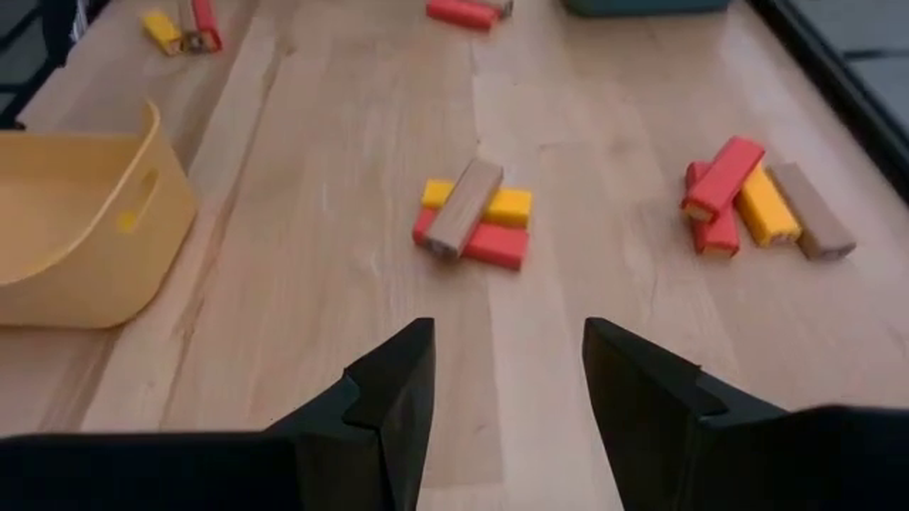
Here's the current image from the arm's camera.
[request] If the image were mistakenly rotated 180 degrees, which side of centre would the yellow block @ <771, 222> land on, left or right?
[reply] left
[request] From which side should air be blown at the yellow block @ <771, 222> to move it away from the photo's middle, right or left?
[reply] left
